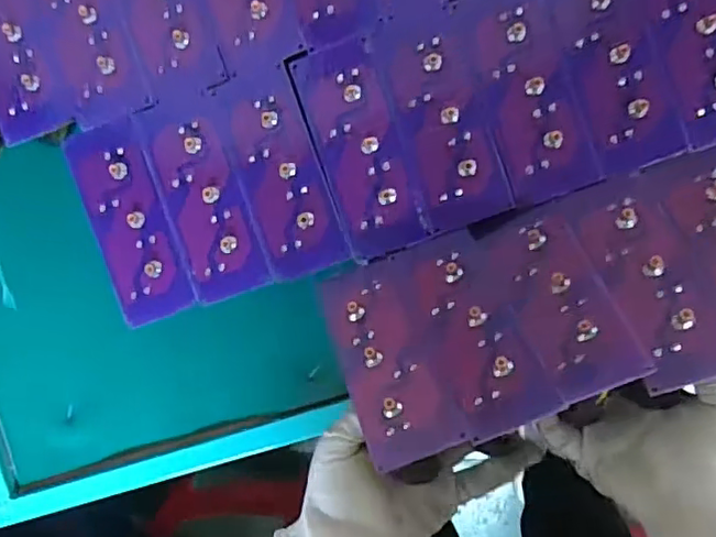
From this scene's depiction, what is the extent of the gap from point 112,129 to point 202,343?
0.18m

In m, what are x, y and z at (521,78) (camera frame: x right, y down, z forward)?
(0.104, -0.121, 0.427)

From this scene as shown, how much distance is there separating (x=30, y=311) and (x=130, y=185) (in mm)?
153

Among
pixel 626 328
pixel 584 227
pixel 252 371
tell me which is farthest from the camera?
pixel 252 371

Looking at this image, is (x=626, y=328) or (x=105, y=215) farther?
(x=105, y=215)

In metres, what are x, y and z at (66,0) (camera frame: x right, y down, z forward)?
(-0.200, -0.183, 0.441)

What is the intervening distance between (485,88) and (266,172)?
0.15 meters

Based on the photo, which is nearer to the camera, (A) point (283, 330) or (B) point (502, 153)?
(B) point (502, 153)

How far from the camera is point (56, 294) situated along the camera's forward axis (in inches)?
19.83

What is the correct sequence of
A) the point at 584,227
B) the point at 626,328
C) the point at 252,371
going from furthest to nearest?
the point at 252,371, the point at 584,227, the point at 626,328

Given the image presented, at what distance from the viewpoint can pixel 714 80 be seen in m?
0.42

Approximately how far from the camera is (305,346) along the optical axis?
503mm

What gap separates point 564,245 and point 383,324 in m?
0.12

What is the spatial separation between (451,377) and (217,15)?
0.925ft

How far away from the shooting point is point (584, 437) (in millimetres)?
393

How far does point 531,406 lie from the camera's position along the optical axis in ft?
1.16

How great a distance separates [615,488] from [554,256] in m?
0.14

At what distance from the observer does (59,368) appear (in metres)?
0.50

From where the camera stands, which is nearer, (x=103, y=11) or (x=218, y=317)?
(x=103, y=11)

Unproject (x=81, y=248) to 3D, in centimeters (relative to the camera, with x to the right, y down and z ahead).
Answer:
(-21.8, -1.6, 50.1)

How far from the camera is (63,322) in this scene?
0.50 m

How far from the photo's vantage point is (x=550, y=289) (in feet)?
1.28

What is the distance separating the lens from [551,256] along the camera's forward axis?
1.316 feet
